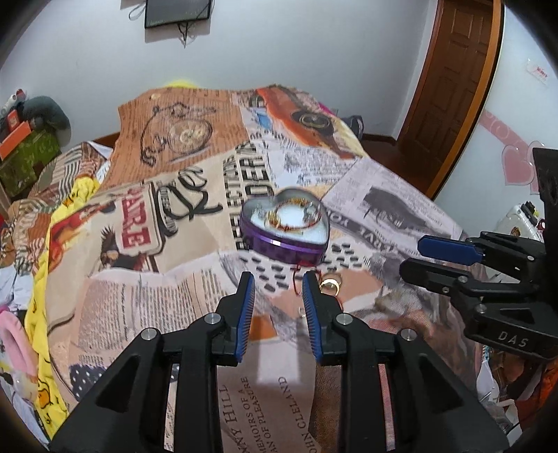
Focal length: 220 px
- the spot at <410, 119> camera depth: 171.0 cm
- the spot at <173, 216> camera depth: 27.8 cm
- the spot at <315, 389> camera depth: 11.8 cm
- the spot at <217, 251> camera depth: 21.7 cm
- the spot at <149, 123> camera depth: 47.9 cm
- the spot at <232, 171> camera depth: 32.4 cm
